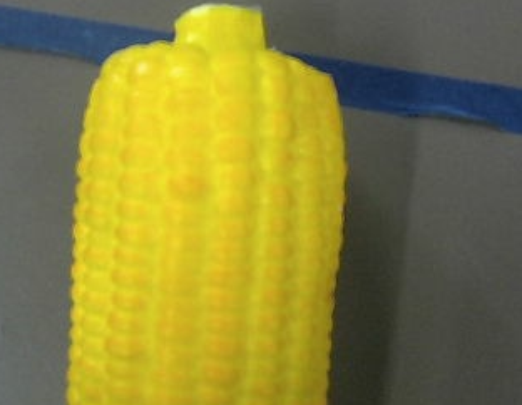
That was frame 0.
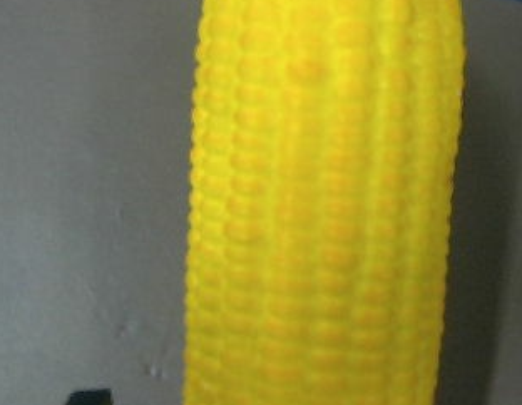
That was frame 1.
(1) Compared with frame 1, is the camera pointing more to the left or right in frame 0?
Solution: right
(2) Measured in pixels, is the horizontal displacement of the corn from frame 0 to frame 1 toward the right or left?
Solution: right
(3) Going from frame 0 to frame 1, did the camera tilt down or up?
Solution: down
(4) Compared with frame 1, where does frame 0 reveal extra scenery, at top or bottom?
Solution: top
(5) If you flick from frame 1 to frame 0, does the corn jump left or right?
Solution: left
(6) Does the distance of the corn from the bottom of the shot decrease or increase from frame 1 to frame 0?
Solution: decrease
